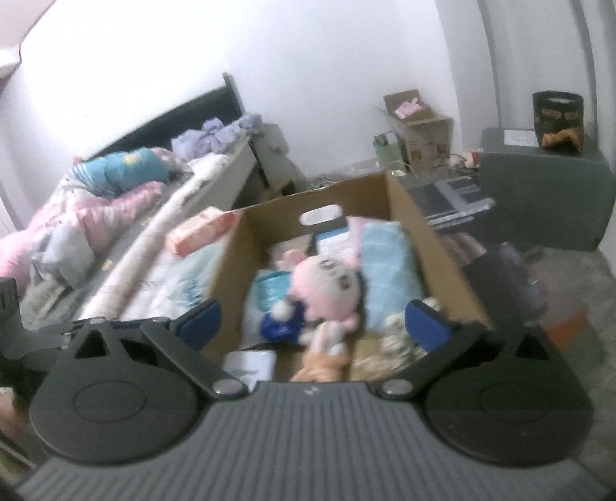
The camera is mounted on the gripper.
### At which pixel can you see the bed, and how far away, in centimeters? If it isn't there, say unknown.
[115, 215], 96.0 centimeters

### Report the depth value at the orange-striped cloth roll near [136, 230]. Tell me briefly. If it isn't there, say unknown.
unknown

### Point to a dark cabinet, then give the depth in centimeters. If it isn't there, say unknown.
[543, 196], 79.8 centimeters

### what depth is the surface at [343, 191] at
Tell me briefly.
Around 51.5 centimeters.

